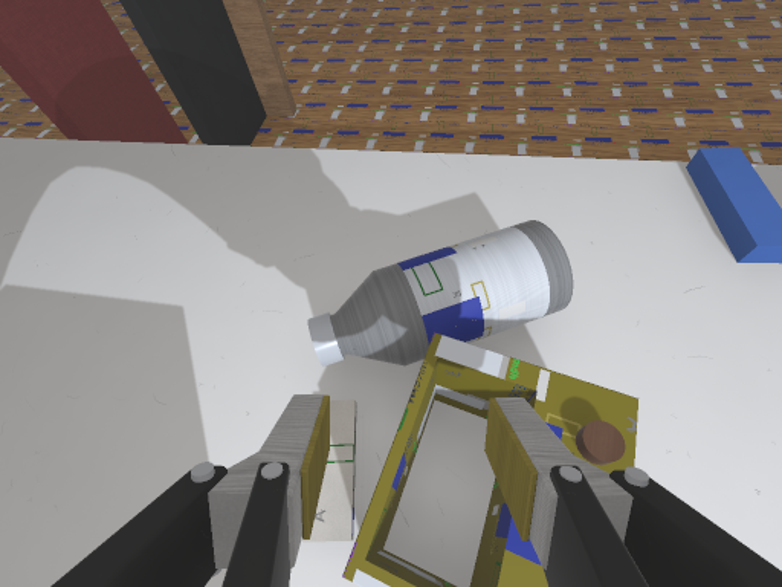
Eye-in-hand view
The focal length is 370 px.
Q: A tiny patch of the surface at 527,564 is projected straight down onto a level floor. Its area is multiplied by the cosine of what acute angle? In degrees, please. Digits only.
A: 0
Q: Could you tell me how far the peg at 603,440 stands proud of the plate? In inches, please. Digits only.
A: 0.3
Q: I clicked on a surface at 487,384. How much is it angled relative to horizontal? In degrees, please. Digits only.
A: 90
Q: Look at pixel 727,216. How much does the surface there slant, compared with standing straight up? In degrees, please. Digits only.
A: 1
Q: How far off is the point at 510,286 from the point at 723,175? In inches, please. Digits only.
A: 8.8
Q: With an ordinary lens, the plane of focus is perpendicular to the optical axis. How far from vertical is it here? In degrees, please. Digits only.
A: 58
